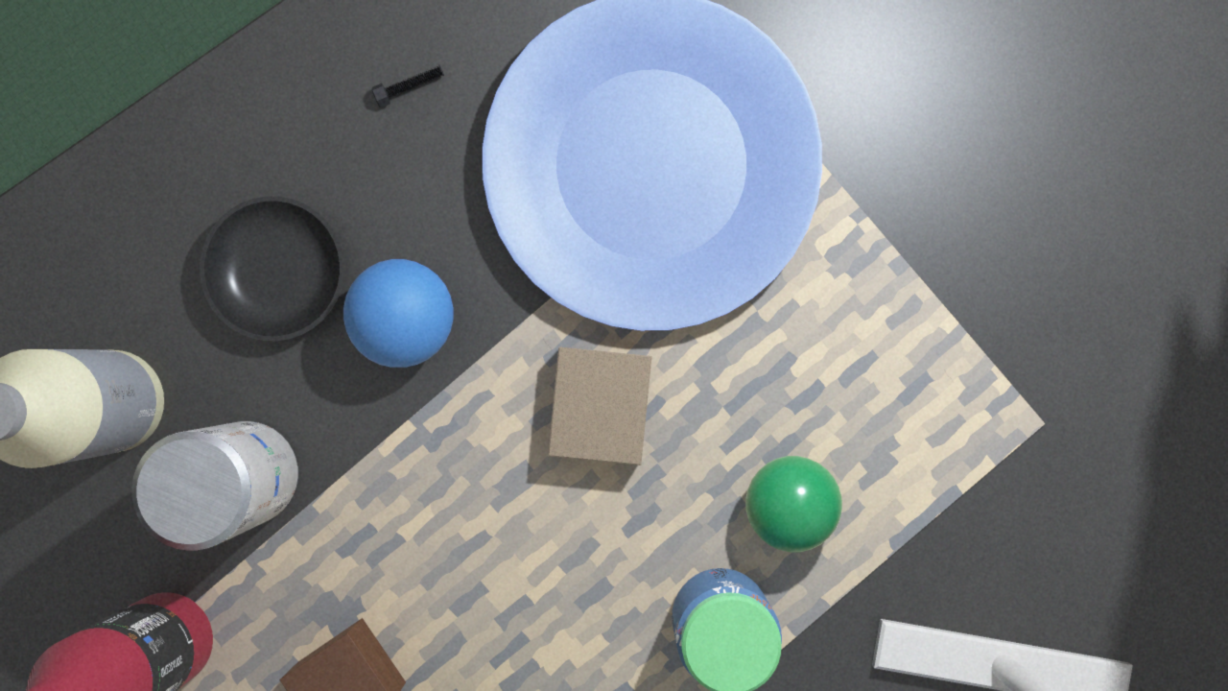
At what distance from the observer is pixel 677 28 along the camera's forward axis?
87.0cm

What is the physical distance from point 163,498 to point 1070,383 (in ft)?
1.824

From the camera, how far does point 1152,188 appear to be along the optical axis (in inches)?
34.86

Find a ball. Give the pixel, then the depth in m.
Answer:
(793, 504), 0.824 m

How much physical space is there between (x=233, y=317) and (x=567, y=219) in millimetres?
219

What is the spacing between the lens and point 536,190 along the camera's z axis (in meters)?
0.874

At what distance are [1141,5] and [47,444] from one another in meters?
0.711

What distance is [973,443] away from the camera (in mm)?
882

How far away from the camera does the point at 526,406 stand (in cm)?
88.3

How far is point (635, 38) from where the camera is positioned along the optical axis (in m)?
0.873

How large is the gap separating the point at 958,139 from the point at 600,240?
23.8 centimetres

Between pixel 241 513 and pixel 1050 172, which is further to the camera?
pixel 1050 172

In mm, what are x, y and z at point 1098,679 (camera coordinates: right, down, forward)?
(305, 210, 871)

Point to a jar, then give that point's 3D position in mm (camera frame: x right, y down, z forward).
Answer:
(726,631), at (64, 162, 787)

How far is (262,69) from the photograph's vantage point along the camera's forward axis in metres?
0.887

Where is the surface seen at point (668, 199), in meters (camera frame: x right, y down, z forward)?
(0.034, -0.093, 0.880)

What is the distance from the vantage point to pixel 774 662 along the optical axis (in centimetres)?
78.7

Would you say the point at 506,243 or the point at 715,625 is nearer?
the point at 715,625

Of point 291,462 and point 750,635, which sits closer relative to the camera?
point 750,635
